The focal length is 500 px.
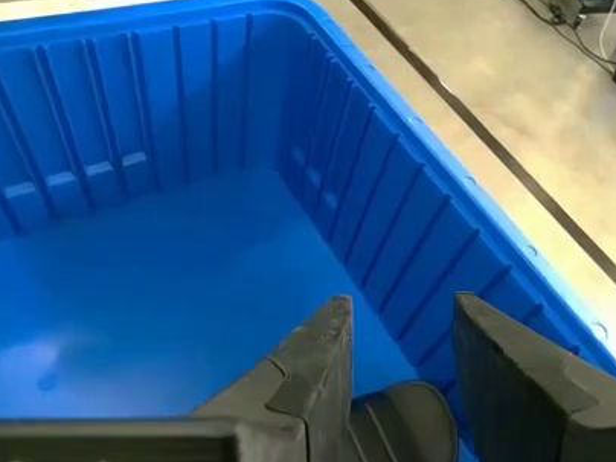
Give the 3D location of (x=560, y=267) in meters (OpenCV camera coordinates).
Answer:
(0.890, 0.129, 1.656)

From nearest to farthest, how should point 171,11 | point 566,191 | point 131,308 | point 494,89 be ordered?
1. point 171,11
2. point 131,308
3. point 566,191
4. point 494,89

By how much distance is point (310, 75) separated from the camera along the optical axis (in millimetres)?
443

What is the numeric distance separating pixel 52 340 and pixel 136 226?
0.420 feet

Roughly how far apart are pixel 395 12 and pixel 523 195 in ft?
4.06

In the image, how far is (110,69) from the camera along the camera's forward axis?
1.304ft

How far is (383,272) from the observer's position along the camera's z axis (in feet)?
1.47

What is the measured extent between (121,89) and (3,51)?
0.08 meters

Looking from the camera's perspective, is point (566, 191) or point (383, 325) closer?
point (383, 325)

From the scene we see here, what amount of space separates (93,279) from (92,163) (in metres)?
0.10

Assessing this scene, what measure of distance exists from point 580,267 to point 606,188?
19.62 inches

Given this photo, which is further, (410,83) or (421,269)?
(410,83)

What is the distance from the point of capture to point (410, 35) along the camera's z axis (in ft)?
7.81

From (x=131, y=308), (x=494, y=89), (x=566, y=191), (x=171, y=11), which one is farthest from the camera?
(x=494, y=89)

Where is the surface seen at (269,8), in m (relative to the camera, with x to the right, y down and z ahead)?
(-0.032, -0.189, 0.424)

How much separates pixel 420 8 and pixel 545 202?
1.32 m

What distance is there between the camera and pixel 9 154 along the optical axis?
16.31 inches

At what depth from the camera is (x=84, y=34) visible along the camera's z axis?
14.56 inches

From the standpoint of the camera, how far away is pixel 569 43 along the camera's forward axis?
2607mm

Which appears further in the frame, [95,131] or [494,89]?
[494,89]

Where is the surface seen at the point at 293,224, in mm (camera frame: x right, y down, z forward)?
(-13, -7, 538)

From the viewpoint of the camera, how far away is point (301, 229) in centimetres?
53.6

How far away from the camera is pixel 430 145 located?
1.143 ft
